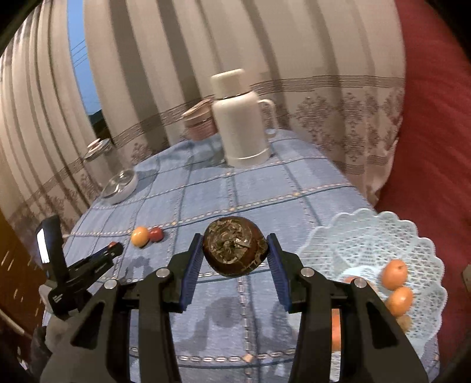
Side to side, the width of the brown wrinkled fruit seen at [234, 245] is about 0.038 meters.
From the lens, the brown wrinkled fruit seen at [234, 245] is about 0.103 meters away.
